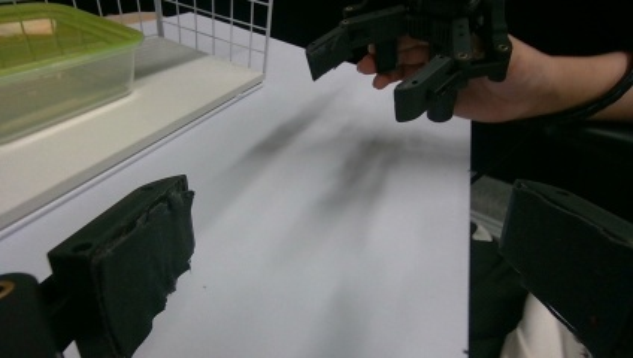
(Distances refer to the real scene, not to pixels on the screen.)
Q1. Distance from the spot at pixel (270,224) to the spot at pixel (284,51)?
A1. Just about 36.0 centimeters.

Q2. I'm wondering how far the spot at pixel (339,194) is from the spot at pixel (139,72).
A2. I'd say 24.1 centimeters.

Q3. Need depth of the spot at pixel (284,51) from the camera.
A3. Looks like 49.9 centimeters.

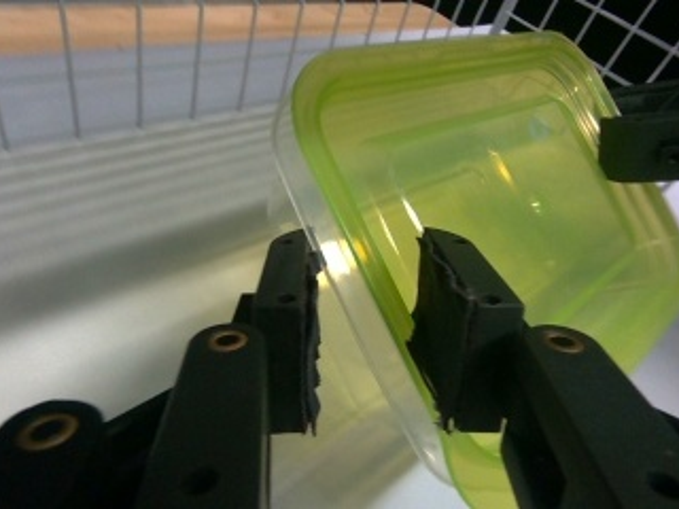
Q4. Distance from the spot at pixel (20,361) to the spot at pixel (54,227)?
A4. Just about 5.0 centimeters.

Q5. I'm wondering how far the spot at pixel (274,217) is from the spot at pixel (136,274).
A5. I'd say 5.9 centimeters.

Q6. Need depth of the spot at pixel (531,488) from the camera.
A6. Looks like 6.5 centimeters.

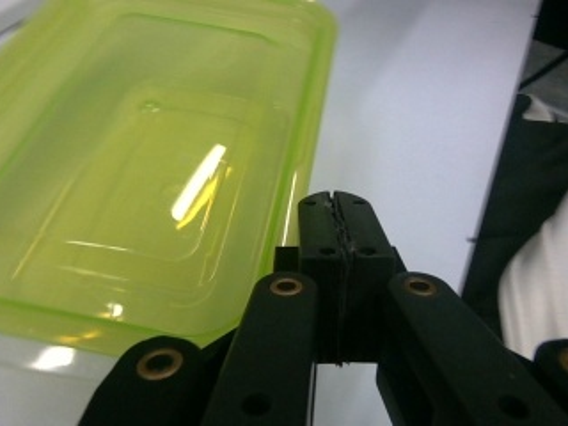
Q7. Distance from the spot at pixel (352,68) to the spot at pixel (254,194)?
A7. Just about 10.1 centimeters.

Q8. I'm wondering how far the spot at pixel (78,57) is from the spot at pixel (31,116).
A8. I'd say 4.5 centimeters.

Q9. Need depth of the spot at pixel (31,116) from the camera.
A9. Looks like 18.4 centimeters.

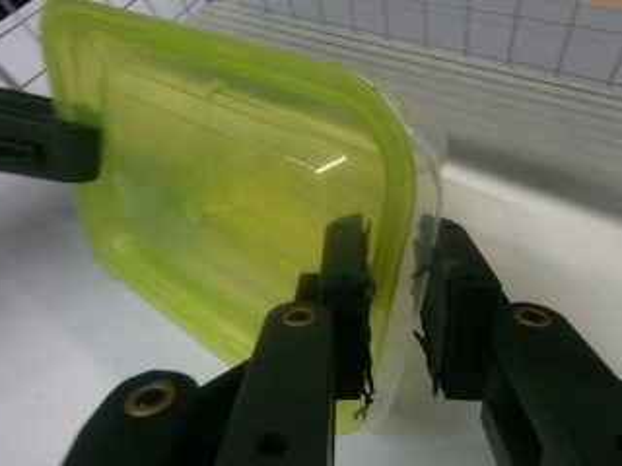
Q10. Distance from the spot at pixel (12,47) to the spot at pixel (533,199)?
A10. Just about 42.5 centimeters.

Q11. I'm wondering how far the spot at pixel (241,344) is from the spot at pixel (523,346).
A11. I'd say 12.6 centimeters.

Q12. Need depth of the spot at pixel (527,311) from the camera.
A12. Looks like 7.0 centimeters.

